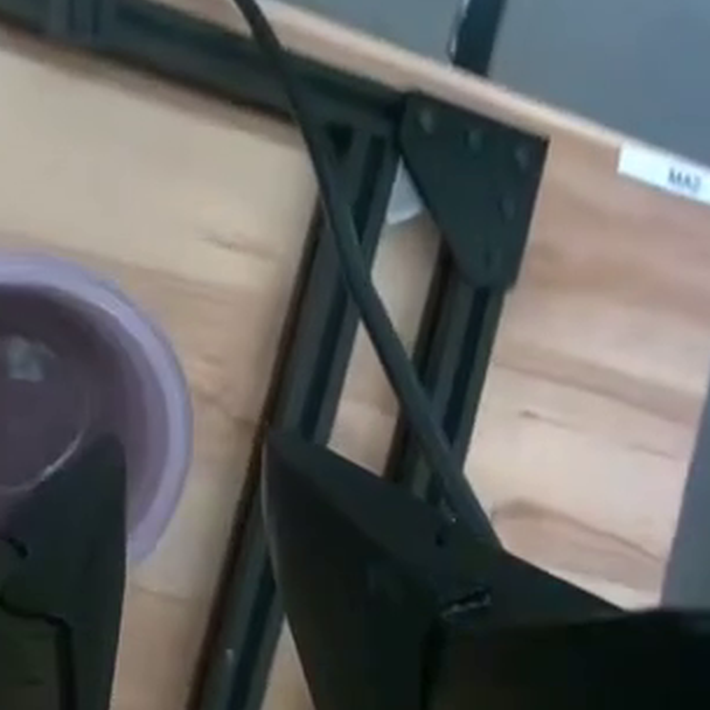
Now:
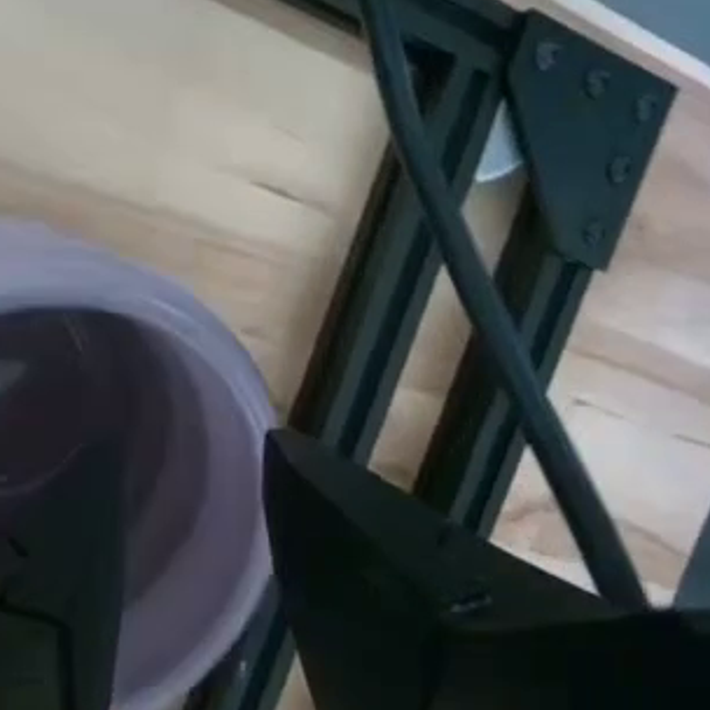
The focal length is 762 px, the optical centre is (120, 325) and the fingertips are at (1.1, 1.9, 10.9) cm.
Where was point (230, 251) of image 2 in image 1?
[193, 295]
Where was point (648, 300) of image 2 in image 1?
[575, 321]
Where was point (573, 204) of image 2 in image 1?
[473, 238]
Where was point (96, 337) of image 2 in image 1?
[83, 362]
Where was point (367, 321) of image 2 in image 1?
[308, 345]
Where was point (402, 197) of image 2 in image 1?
[326, 242]
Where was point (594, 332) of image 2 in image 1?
[530, 351]
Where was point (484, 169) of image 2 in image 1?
[392, 214]
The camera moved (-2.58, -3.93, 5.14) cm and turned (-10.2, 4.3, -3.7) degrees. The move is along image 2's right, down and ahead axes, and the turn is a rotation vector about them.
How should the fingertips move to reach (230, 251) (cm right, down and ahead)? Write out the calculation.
Same point in image 1: (193, 295)
Lens distortion: small
Without the rotation = (193, 295) rotated by (10.2, -4.3, 3.7) degrees = (143, 160)
Disparity in y = 160 - 251 = -91 px
Pixels from centre = 160 - 325 = -165 px
Depth = (focal length × move down - pixels from centre × move ahead) / disparity = (762 × (-3.93) - (-165) × 5.14) / (-91) = (-2994.66 - (-848.1)) / (-91) = -2146.56 / (-91) = 23.6 cm
Right of the camera = (x - centre x) × depth / focal length = (230 - 120) × 23.6 / 762 = 3.4 cm
Down from the camera = (y - centre y) × depth / focal length = (251 - 325) × 23.6 / 762 = -2.3 cm
Offset = (right, down, depth) - fingertips = (3.4, -2.3, 23.6) - (1.1, 1.9, 10.9) = (2.3, -4.2, 12.7) cm
Between the fingers? no
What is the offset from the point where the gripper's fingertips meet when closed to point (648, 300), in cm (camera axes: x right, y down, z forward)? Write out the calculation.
Same point in image 1: (575, 321)
Lens distortion: small
Without the rotation = (575, 321) rotated by (10.2, -4.3, 3.7) degrees = (510, 214)
Disparity in x = 510 - 648 = -138 px
Pixels from centre = 510 - 120 = 390 px
Depth = (focal length × move right - pixels from centre × move ahead) / disparity = (762 × (-2.58) - 390 × 5.14) / (-138) = (-1965.96 - 2004.6) / (-138) = -3970.56 / (-138) = 28.8 cm
Right of the camera ≈ 20.2 cm
Down from the camera ≈ -1.0 cm
Offset = (right, down, depth) - fingertips = (20.2, -1.0, 28.8) - (1.1, 1.9, 10.9) = (19.1, -2.9, 17.9) cm
Between the fingers? no
